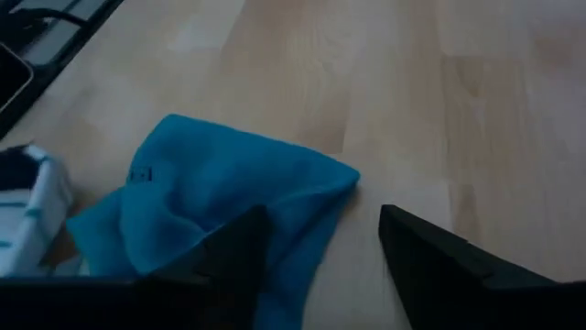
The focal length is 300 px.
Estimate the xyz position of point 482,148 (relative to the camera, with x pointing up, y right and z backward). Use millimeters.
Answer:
(8, 76, -120)

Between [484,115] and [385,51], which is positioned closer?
[484,115]

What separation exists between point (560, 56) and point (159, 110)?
205 mm

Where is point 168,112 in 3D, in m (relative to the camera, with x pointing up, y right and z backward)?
(0.030, -0.071, -0.166)

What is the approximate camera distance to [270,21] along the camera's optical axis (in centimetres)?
19.7

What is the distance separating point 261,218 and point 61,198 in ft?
0.29

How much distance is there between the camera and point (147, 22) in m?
0.23

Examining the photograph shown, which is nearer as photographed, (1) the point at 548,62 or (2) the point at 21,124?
(1) the point at 548,62

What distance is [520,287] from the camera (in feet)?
0.16

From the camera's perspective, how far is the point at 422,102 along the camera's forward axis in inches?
5.44

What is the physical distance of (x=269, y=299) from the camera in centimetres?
9.9

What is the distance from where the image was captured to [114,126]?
6.59 inches

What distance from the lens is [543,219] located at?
10.1 centimetres

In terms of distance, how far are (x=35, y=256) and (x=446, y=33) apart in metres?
0.21

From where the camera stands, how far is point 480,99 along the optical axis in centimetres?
13.3

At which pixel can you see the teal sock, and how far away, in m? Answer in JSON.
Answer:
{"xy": [214, 206], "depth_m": 0.108}

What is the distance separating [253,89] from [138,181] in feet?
0.27
